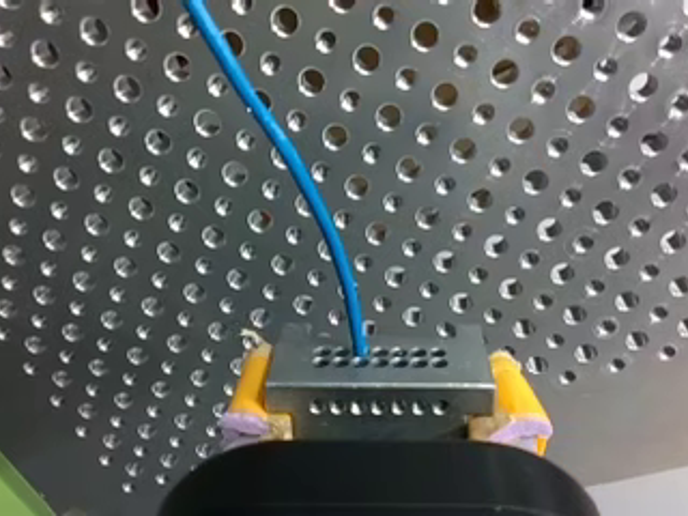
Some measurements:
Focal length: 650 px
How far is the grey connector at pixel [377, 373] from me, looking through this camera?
The grey connector at pixel [377, 373] sits 0.114 meters from the camera.
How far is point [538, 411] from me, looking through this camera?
Point [538, 411] sits 0.117 meters from the camera.
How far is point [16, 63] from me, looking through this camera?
Point [16, 63] sits 0.224 meters from the camera.
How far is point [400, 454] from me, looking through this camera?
Point [400, 454] sits 0.083 meters from the camera.
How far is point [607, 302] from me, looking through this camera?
Point [607, 302] sits 0.244 meters from the camera.
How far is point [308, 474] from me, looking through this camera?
Point [308, 474] sits 0.079 meters from the camera.
